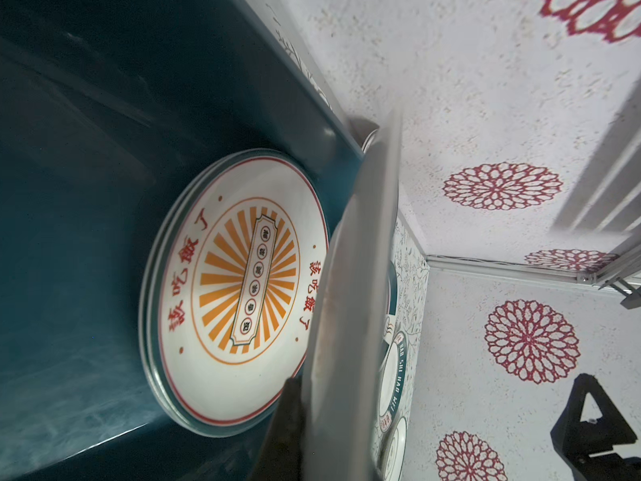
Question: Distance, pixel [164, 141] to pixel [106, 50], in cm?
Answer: 4.1

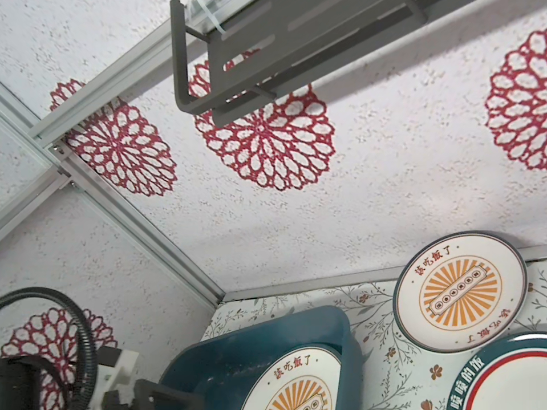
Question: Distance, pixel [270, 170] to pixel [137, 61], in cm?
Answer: 20.7

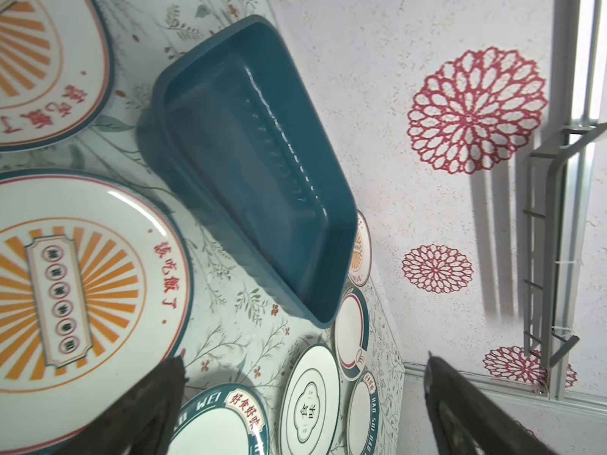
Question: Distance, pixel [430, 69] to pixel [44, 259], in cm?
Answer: 55.9

